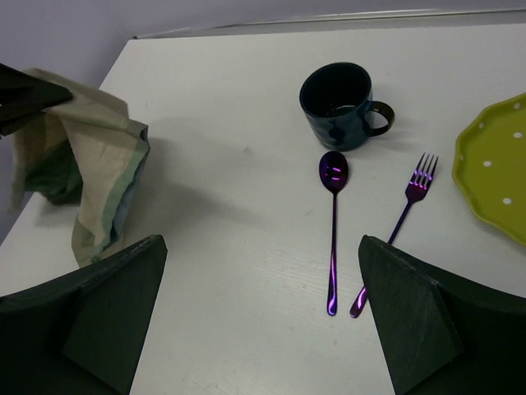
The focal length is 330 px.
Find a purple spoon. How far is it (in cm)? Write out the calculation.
Location: (333, 164)
Edges: (334, 151), (334, 314)
Apparent size = 314 - 151 = 163 px
Physical size: about 20.4 cm
Distance from the camera = focal length * physical size / apparent size = 330 * 20.4 / 163 = 41.3 cm
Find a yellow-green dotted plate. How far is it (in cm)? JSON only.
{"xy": [490, 156], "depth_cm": 36.9}
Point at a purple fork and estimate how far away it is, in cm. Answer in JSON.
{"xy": [419, 185], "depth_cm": 39.0}
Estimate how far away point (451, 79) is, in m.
0.44
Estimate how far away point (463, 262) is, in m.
0.34
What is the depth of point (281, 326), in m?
0.39
